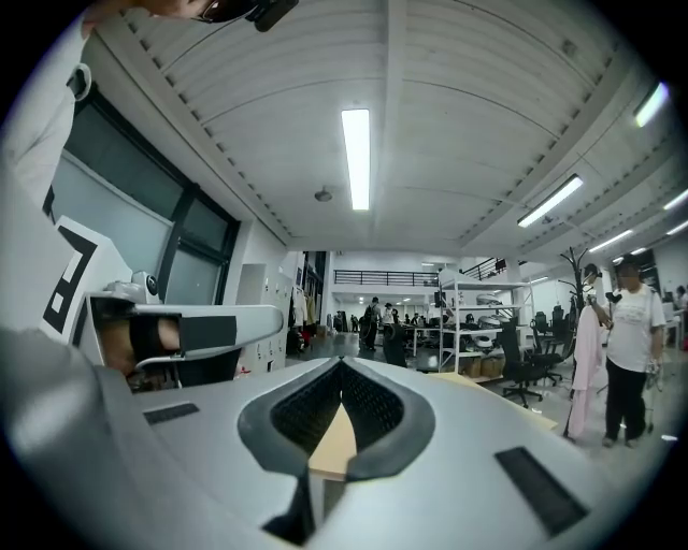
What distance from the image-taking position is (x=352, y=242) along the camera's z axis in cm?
319.6

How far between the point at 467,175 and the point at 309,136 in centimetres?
182.0

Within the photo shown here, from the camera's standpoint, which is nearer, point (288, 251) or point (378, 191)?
point (378, 191)

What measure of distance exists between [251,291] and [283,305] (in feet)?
2.120

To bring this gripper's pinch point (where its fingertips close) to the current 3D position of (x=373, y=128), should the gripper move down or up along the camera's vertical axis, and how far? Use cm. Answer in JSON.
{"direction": "up", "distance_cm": 139.8}

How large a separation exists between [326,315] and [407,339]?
281.3 cm

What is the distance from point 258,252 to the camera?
242.2 cm

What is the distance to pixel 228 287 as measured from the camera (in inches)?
78.51

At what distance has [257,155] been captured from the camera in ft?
4.704

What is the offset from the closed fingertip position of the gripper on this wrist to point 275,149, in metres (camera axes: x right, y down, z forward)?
(-0.707, -1.428, 1.285)

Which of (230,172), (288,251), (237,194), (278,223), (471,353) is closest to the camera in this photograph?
(230,172)

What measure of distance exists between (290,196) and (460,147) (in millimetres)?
2174

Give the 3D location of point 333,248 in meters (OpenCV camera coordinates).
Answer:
(-0.185, -0.608, 3.227)

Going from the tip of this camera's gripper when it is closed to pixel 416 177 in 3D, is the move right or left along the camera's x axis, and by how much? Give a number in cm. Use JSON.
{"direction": "right", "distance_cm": 89.0}

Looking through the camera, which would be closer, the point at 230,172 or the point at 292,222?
the point at 230,172

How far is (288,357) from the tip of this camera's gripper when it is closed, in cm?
339.9

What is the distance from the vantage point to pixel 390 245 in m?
3.090

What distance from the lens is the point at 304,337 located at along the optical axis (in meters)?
3.741

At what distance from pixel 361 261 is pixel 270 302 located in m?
3.863

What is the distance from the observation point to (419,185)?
5.832 ft

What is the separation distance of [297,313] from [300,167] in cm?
262.2

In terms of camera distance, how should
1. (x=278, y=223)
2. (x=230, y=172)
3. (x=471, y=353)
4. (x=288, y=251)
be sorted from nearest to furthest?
(x=230, y=172) → (x=471, y=353) → (x=278, y=223) → (x=288, y=251)

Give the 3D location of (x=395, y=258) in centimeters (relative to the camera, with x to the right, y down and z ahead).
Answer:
(179.5, -70.9, 543.7)

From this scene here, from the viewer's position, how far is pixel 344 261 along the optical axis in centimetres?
549.9

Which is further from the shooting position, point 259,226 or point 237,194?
point 259,226

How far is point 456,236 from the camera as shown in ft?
9.256

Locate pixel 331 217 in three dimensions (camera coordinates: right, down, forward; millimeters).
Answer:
(-191, -1034, 2633)
